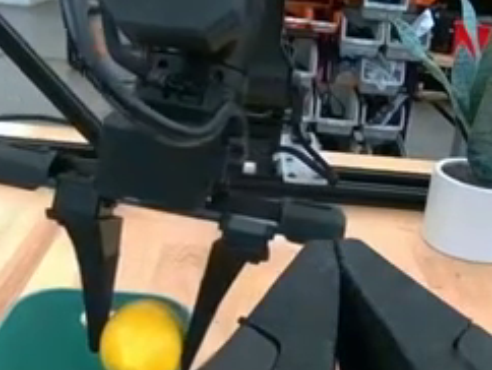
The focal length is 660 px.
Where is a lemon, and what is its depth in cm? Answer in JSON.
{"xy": [145, 332], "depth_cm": 32.6}
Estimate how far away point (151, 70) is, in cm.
32.0
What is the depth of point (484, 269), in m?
0.60
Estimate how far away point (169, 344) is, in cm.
33.0
